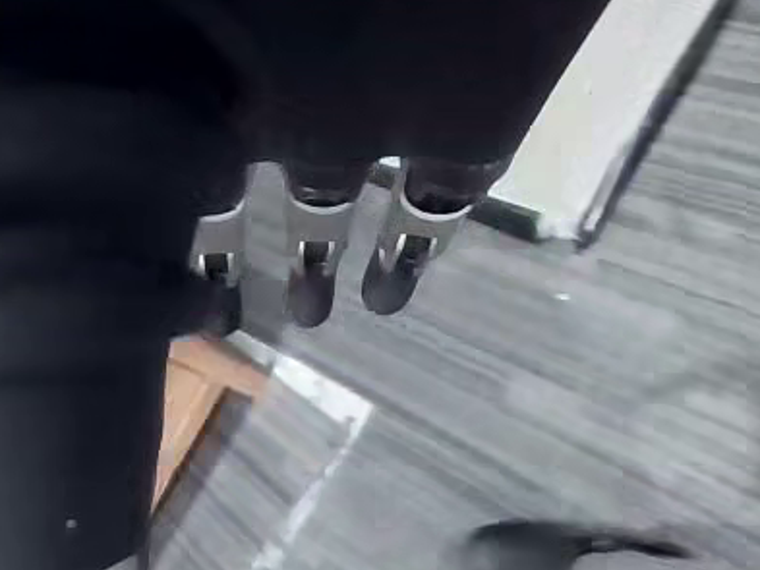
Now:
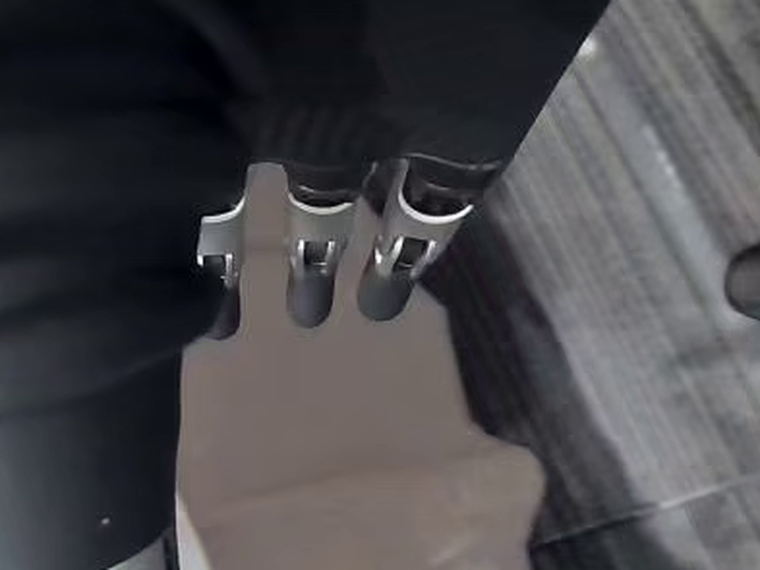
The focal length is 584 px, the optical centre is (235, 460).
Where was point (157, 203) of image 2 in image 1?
on the gripper
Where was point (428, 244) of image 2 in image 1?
on the gripper
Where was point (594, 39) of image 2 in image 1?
[335, 516]
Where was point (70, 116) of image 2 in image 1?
on the gripper
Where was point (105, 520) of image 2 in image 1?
on the gripper
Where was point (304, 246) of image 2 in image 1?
on the gripper
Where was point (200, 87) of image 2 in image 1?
on the gripper
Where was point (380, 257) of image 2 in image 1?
on the gripper
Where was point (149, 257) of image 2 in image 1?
on the gripper
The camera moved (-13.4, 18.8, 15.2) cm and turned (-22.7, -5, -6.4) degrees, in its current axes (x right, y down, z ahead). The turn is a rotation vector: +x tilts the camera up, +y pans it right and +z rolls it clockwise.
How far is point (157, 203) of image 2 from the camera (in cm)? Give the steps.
Match in image 1: it moves with the camera, so can't triangulate
Depth ~ 5.5 cm
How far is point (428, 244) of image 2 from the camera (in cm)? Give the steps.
Match in image 1: it moves with the camera, so can't triangulate
Depth ~ 14.2 cm
